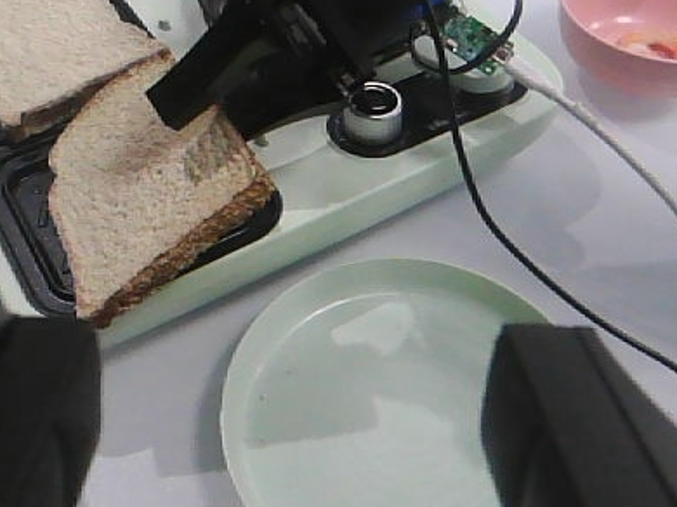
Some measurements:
Question: I want to know how far point (466, 327) is from the camera. Measure in millimetres. Just the number.
Answer: 469

Question: I want to know how far point (223, 238) is from the camera. Measure in millimetres. Just the number.
Answer: 431

Question: I want to know how far point (158, 33) is from the camera. Measure in millimetres. Just the number.
Answer: 536

Question: I want to know how far point (39, 306) is from the camera. Measure in millimetres. Just the number.
Answer: 405

Question: I want to know how far point (198, 171) is from the camera. Measure in millimetres. Just the number.
Answer: 396

